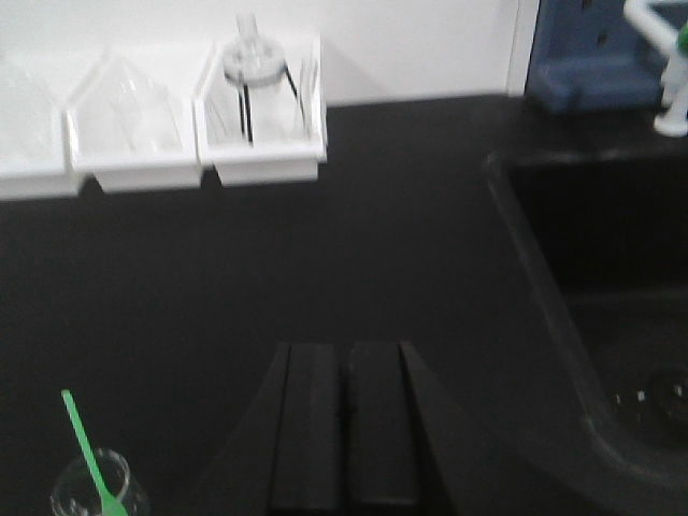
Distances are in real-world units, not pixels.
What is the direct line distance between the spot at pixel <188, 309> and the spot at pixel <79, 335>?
10.7 cm

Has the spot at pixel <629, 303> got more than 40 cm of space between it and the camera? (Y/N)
Y

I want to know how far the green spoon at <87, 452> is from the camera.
37.1 cm

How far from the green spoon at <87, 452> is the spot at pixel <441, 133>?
59.1 cm

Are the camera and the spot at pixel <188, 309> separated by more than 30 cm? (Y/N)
Y

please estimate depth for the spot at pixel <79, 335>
53.2 cm

